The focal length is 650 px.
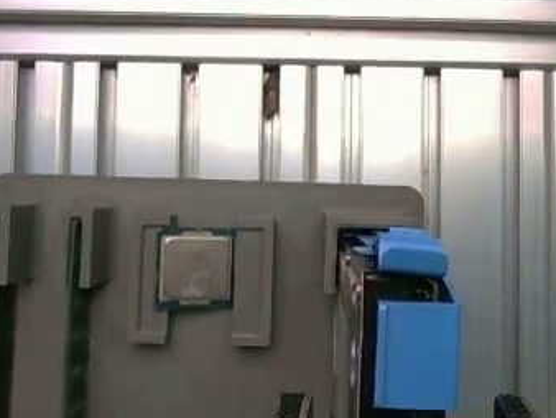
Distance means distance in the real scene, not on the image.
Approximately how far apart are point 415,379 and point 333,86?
0.628 ft

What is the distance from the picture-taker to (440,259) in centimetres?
15.2

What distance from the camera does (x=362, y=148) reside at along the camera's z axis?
1.045ft

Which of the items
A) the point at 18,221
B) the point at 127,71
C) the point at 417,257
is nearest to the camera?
the point at 417,257

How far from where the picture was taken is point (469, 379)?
0.315 m

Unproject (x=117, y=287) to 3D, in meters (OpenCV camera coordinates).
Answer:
(-0.074, 0.036, 0.318)

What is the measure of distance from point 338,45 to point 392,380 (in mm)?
202

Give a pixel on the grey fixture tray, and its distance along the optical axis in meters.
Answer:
[283,208], 0.312 meters

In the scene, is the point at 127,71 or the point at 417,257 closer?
the point at 417,257

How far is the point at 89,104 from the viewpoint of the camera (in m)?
0.329

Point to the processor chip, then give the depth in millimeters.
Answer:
(193, 269), 308 millimeters

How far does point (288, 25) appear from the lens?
12.67 inches

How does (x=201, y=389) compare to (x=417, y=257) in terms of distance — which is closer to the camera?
(x=417, y=257)

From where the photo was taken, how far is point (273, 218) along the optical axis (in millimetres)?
308

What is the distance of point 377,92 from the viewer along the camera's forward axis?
31.8 cm

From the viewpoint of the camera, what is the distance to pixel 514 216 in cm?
31.3

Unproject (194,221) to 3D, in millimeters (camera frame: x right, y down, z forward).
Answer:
(-38, 5, 314)
